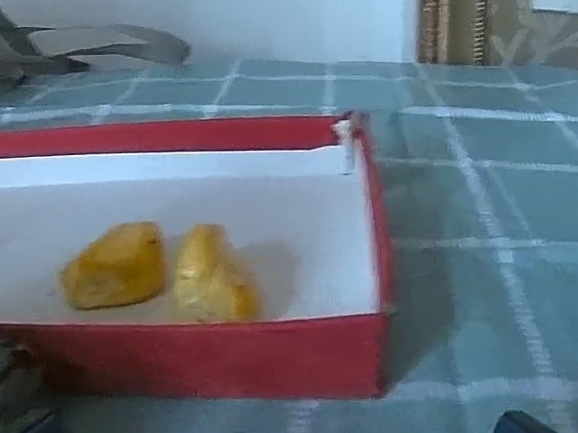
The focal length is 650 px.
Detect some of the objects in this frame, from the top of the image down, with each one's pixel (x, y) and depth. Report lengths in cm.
- yellow fruit piece: [125, 266], 26.0 cm
- yellow fruit piece: [211, 284], 23.6 cm

